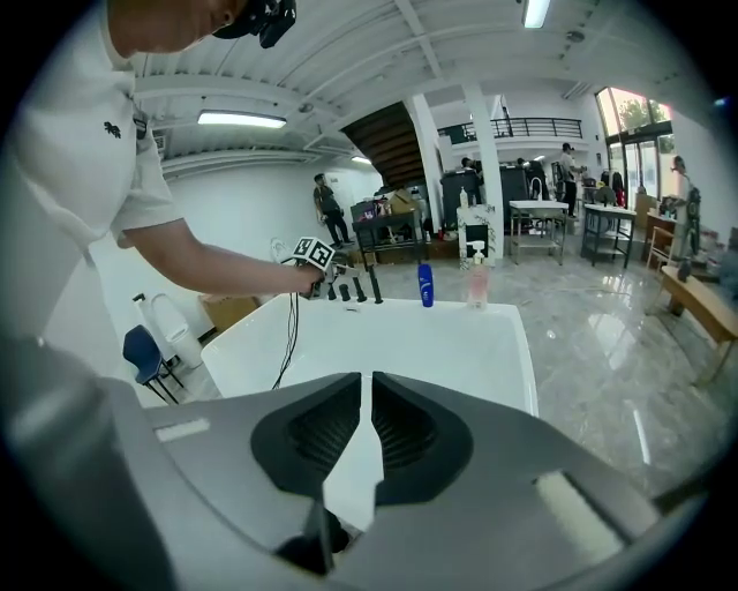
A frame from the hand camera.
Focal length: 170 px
What depth would a depth sensor at the camera report for pixel (525, 232)? Tell me briefly. Answer: Close to 2.17 meters.
Pixel (340, 176) — depth? Tell me briefly. Answer: The camera is 4.54 meters from pixel (340, 176).
Give the depth of pixel (384, 278) relative to the camera. Tell me briefly. Answer: Pixel (384, 278) sits about 2.57 meters away.
From the camera, how far is pixel (338, 245)? Tell me briefly. Answer: Somewhere near 4.27 meters.
